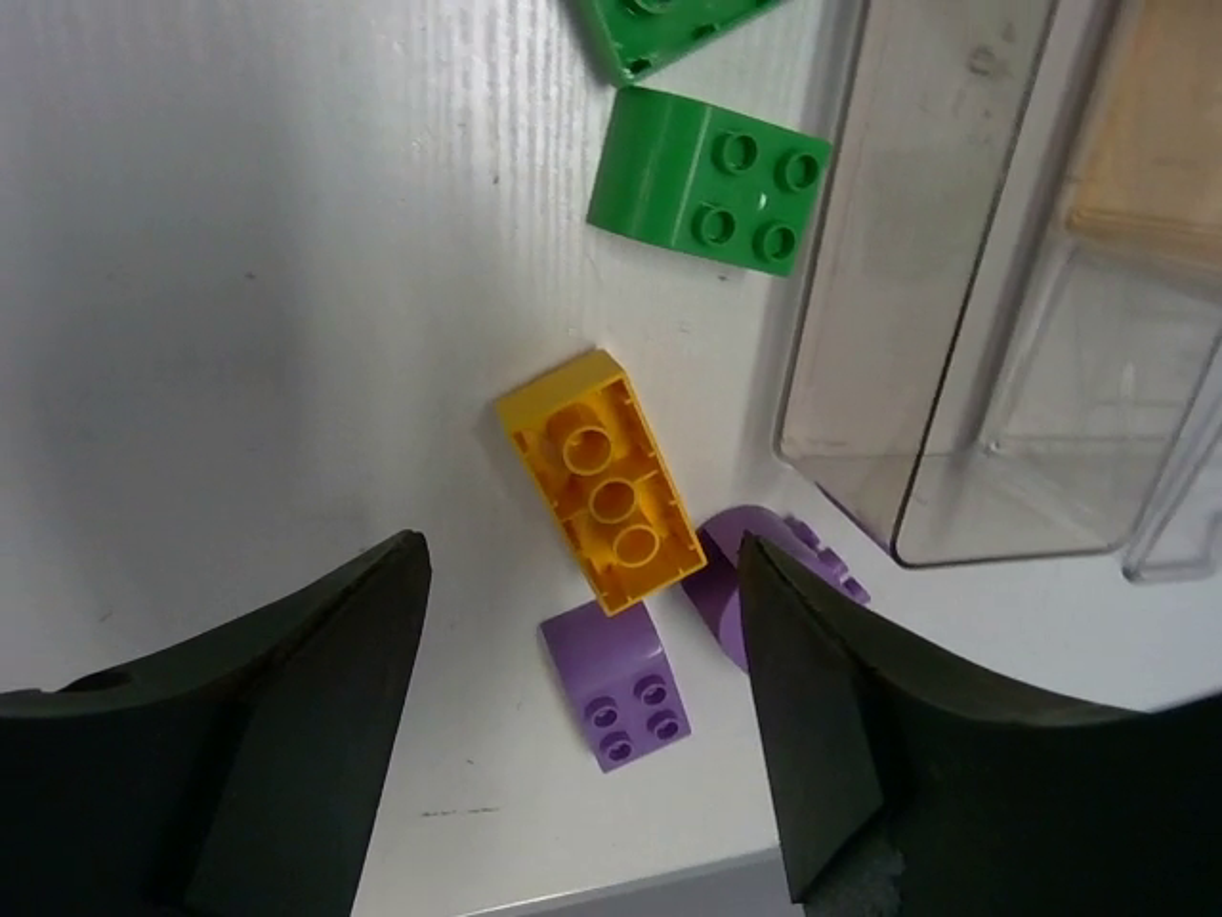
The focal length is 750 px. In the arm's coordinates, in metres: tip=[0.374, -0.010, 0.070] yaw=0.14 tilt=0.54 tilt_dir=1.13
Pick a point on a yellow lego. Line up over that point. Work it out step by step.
Yellow lego: at (575, 425)
Where the gripper would land: (535, 468)
Error right in the image ≈ 0.010 m
Error up in the image ≈ 0.012 m
Image right, in the arm's axes = (cos(yaw), sin(yaw)) = (cos(0.14), sin(0.14)) = (0.990, 0.140)
Image up, in the arm's axes = (-sin(yaw), cos(yaw)) = (-0.140, 0.990)
Move = error right × image right + error up × image up = 0.010 × (0.990, 0.140) + 0.012 × (-0.140, 0.990) = (0.008, 0.013) m
Goal = tip + move = (0.374, -0.010) + (0.008, 0.013) = (0.382, 0.003) m
Length of the move = √(0.008² + 0.013²) = 0.015 m
Lined up before moving (within 0.02 m)? 0.015 < 0.02, so yes
